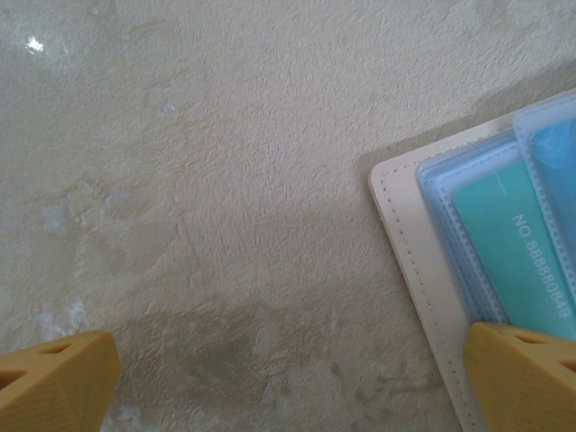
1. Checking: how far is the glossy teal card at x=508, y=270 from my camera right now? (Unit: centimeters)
It's 9 cm away.
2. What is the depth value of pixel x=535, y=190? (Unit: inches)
It's 3 in away.
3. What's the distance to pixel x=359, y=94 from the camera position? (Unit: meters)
Roughly 0.10 m from the viewpoint.
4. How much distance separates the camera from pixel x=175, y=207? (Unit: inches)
4 in from the camera.
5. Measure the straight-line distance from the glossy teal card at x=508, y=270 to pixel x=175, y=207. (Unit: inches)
That's roughly 4 in.
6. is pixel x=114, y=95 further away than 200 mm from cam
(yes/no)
No
